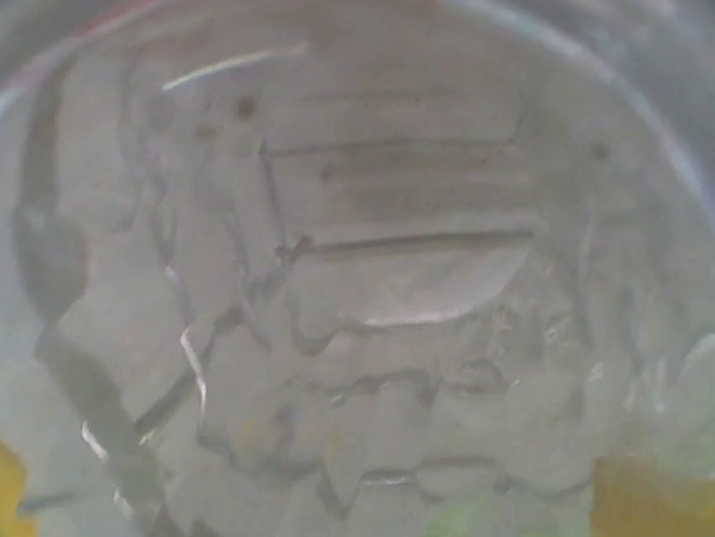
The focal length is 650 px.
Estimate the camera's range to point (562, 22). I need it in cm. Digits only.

17.7

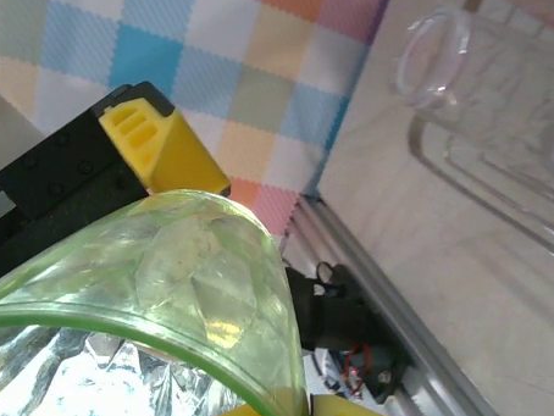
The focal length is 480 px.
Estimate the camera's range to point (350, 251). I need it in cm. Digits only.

63.1

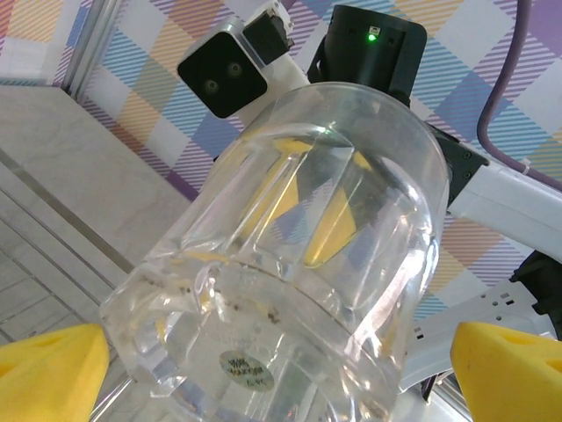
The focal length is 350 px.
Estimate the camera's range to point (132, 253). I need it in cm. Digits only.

52.2

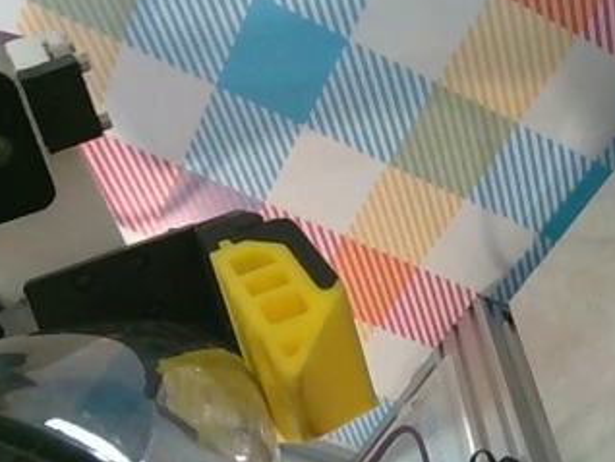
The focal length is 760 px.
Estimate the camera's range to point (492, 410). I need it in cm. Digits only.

68.8

